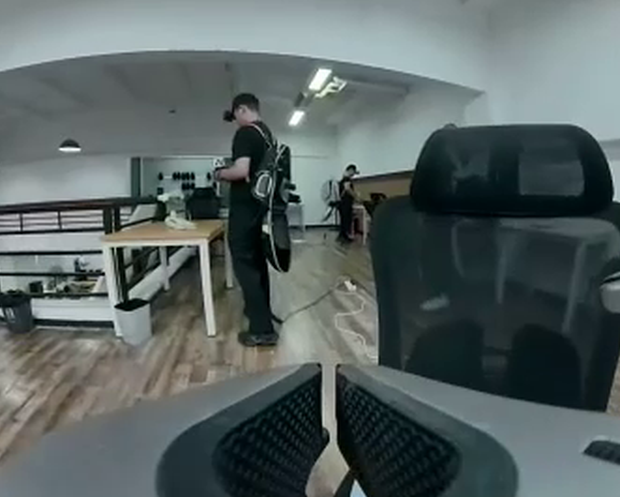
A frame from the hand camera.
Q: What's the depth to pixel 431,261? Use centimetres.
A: 49.9
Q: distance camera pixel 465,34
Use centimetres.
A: 220.3
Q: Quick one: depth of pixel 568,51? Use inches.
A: 58.8
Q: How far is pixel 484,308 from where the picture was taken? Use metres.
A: 0.444
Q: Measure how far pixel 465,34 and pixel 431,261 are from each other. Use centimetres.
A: 313.2
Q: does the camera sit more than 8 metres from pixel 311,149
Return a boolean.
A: False
